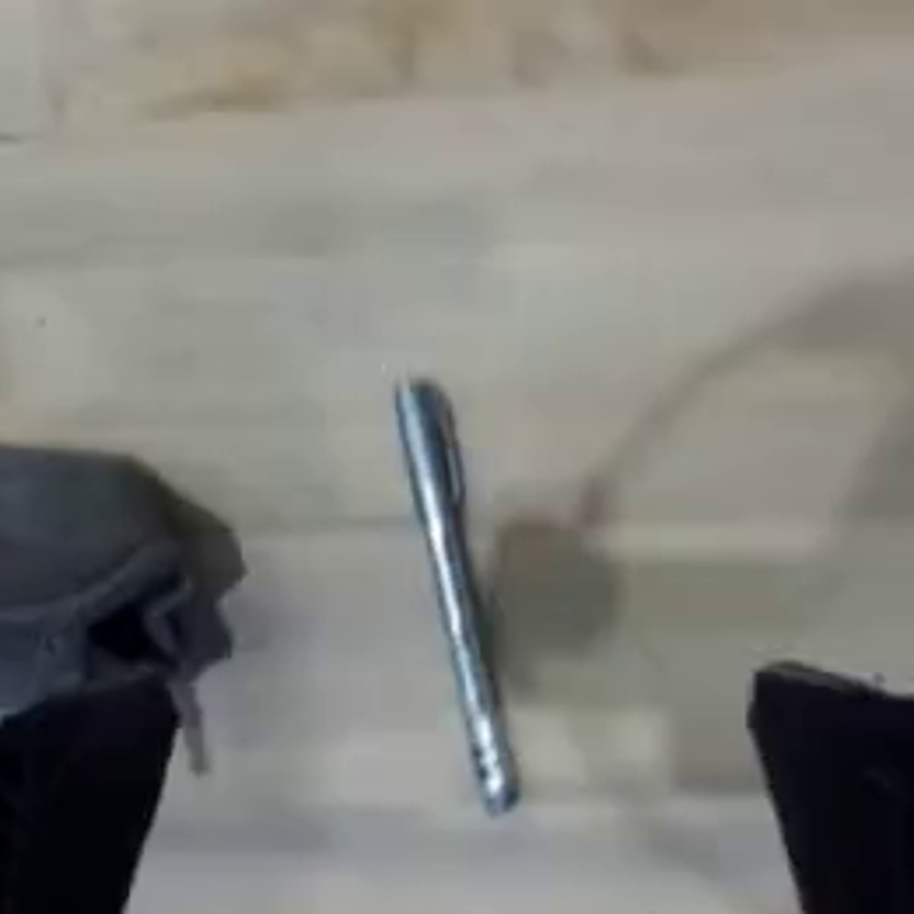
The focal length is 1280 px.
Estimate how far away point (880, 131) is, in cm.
37.2
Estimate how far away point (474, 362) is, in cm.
40.3
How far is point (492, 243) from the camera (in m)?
0.398
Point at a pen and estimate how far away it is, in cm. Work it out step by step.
Location: (453, 600)
Endpoints: (418, 381), (504, 810)
Size in pixels = sqrt((504 - 418)**2 + (810 - 381)**2) = 438 px
Real size ~ 13.9 cm
Distance = focal length * real size / size in pixels = 1280 * 13.9 / 438 = 40.6 cm
